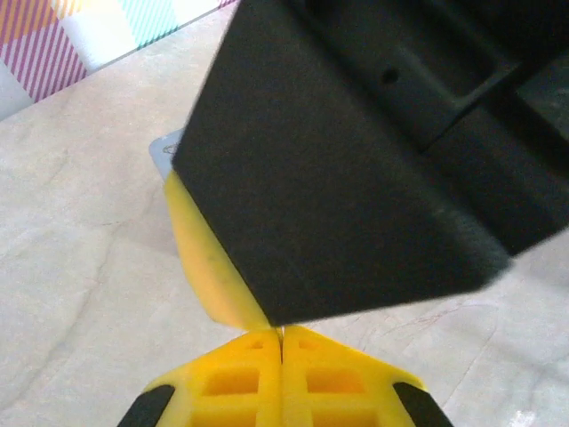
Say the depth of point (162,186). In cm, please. 40.8 cm
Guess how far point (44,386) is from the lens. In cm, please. 29.4 cm
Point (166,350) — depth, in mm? 308 mm
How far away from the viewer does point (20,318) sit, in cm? 32.6 cm
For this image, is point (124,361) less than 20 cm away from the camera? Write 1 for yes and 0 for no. 0
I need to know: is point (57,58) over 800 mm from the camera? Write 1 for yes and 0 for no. 0
